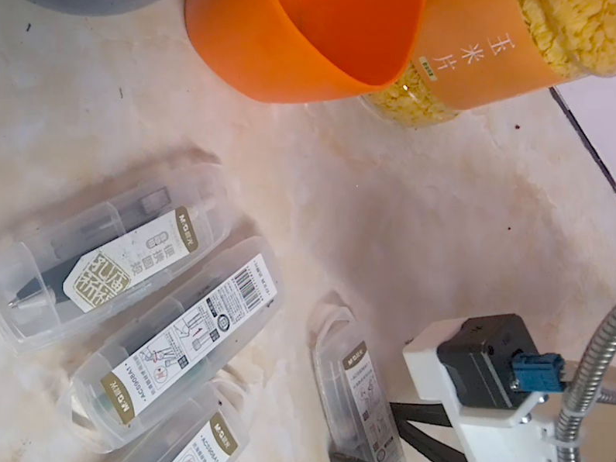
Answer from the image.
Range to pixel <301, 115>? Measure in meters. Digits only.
0.343
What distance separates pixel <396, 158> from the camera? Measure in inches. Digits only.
16.1
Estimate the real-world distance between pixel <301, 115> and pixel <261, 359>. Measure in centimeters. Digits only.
14.4
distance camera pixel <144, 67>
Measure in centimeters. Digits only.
26.1
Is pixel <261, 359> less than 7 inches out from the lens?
no
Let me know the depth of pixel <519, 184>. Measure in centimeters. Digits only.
53.8
